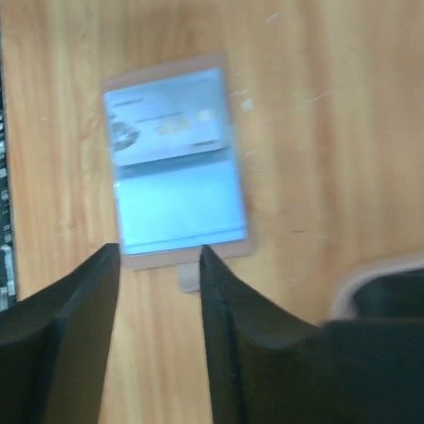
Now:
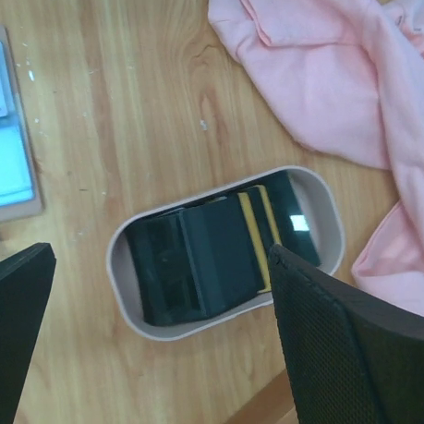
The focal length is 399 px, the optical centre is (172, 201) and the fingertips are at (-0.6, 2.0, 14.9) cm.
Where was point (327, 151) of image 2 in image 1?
out of view
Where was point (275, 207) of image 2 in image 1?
out of view
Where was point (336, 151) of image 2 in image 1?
out of view
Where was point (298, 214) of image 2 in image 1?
out of view
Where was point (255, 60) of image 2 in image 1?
out of view
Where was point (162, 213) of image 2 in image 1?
[403, 271]
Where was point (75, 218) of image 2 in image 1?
[287, 262]
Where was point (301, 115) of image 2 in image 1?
out of view
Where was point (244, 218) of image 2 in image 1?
out of view
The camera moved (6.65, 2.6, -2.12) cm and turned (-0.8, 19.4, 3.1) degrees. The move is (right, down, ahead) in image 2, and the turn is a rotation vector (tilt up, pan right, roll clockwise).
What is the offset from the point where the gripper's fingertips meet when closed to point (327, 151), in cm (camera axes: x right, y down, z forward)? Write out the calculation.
In image 1: out of view, so can't triangulate
Depth by eye ≈ 35.5 cm
Right of the camera = (x − centre x) × depth ÷ focal length = (327 − 172) × 35.5 ÷ 399 = 13.8 cm
Down from the camera = (y − centre y) × depth ÷ focal length = (151 − 201) × 35.5 ÷ 399 = -4.4 cm
From the fingertips = (right, down, depth) − fingertips = (13.8, -4.4, 35.5) − (-0.6, 2.0, 14.9) = (14.4, -6.4, 20.6) cm
Between the fingers? no
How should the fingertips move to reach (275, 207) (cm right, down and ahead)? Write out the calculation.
In image 1: out of view, so can't triangulate
Depth by eye ≈ 33.3 cm
Right of the camera = (x − centre x) × depth ÷ focal length = (275 − 172) × 33.3 ÷ 399 = 8.6 cm
Down from the camera = (y − centre y) × depth ÷ focal length = (207 − 201) × 33.3 ÷ 399 = 0.5 cm
From the fingertips = (right, down, depth) − fingertips = (8.6, 0.5, 33.3) − (-0.6, 2.0, 14.9) = (9.2, -1.5, 18.4) cm
Between the fingers? no
